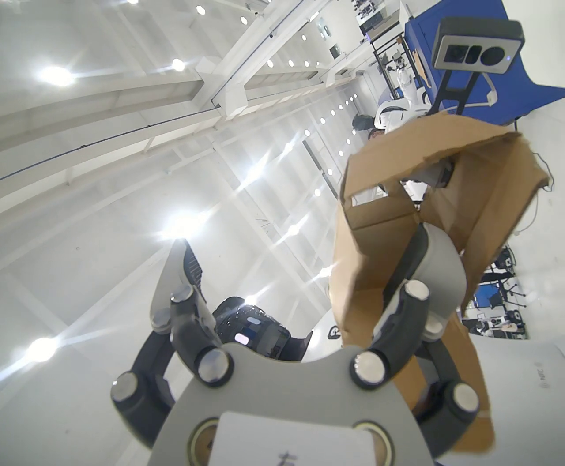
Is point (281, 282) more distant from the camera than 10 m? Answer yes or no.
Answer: no
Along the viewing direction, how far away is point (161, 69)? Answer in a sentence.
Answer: Point (161, 69) appears at a camera distance of 3.58 m.
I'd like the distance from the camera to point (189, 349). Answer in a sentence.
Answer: The estimated depth of point (189, 349) from the camera is 0.06 m.
